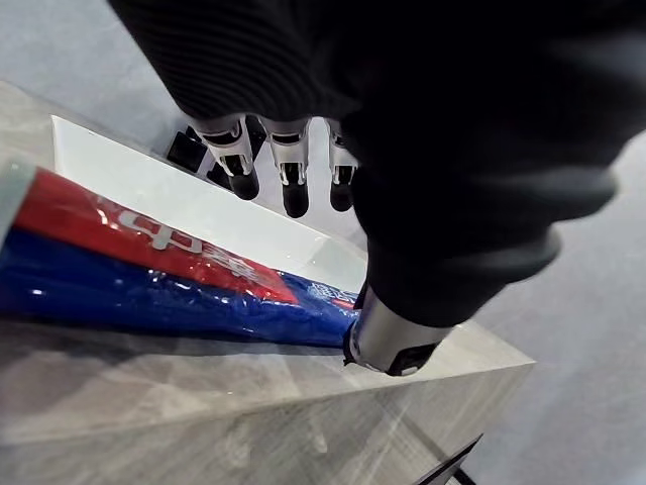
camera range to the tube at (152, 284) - 3.3 inches
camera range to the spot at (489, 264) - 2.4 inches
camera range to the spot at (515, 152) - 1.9 inches
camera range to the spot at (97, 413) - 2.3 inches
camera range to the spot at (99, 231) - 3.1 inches
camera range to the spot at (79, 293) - 2.9 inches
